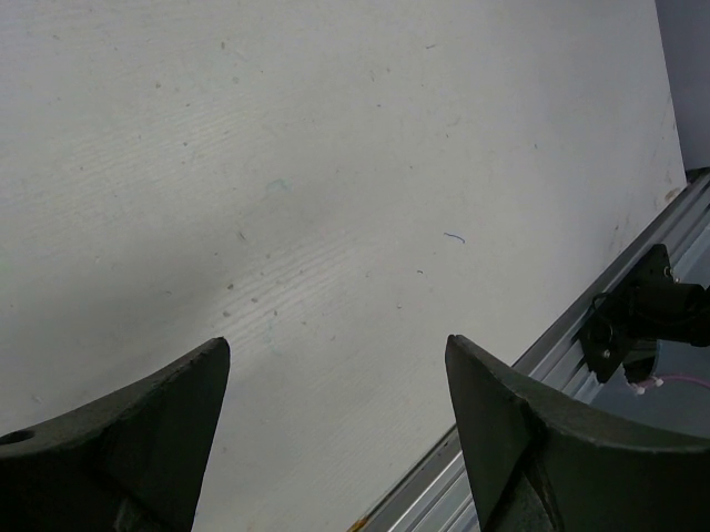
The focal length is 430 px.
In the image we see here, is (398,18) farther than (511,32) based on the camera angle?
No

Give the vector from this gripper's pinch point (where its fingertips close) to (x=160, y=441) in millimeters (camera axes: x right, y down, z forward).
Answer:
(-36, 13, -54)

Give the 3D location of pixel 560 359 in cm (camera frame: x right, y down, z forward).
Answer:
(19.7, 9.0, 42.7)

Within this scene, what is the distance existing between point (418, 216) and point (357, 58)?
116 mm

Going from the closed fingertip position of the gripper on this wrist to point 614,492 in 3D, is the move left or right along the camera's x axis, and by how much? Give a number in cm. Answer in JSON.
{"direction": "right", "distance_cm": 4.0}

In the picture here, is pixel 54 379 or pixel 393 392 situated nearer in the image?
pixel 54 379

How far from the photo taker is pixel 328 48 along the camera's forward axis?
0.27 meters

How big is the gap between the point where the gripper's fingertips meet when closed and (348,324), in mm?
140

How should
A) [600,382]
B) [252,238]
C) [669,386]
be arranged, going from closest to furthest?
1. [252,238]
2. [600,382]
3. [669,386]

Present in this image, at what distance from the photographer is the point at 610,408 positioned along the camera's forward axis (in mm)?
481

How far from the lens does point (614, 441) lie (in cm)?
6.0

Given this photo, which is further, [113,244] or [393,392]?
[393,392]

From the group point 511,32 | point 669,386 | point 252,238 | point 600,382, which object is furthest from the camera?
point 669,386

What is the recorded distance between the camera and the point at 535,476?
7.7cm

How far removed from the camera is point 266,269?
0.26 meters

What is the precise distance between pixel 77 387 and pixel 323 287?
140 mm

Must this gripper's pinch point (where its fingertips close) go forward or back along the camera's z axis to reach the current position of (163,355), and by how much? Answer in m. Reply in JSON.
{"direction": "forward", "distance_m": 0.076}

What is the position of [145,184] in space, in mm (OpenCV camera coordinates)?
(-109, -43, 217)

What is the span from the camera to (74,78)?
19.9 centimetres

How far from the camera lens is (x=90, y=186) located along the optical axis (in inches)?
8.01

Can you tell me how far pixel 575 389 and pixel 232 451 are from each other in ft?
1.16

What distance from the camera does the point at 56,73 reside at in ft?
0.64

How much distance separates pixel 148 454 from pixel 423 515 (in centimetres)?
29.8

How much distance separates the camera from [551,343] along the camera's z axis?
420 mm

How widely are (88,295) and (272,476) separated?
14.7 cm

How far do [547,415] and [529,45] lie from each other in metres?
0.40

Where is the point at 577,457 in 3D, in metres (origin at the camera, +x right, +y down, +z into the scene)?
(0.031, 0.027, 0.063)
